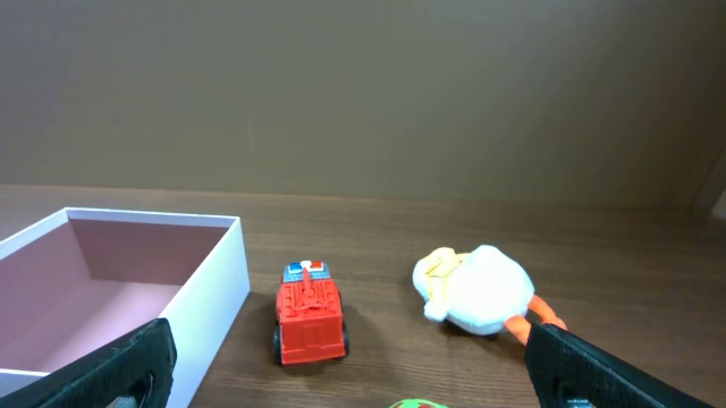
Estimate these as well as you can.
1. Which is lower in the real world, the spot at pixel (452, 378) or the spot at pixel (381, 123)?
the spot at pixel (452, 378)
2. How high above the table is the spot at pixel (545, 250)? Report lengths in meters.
0.000 meters
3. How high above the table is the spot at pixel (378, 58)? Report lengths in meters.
0.225 meters
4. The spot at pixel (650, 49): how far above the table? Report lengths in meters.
0.246 meters
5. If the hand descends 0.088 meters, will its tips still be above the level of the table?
yes
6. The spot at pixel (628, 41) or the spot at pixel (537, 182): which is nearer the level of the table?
the spot at pixel (537, 182)
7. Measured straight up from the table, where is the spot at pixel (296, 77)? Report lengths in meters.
0.195 meters
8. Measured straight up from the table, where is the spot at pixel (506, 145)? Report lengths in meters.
0.101 meters
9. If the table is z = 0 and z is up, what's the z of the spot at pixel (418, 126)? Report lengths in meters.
0.127 meters
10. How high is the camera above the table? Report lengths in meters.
0.261 meters
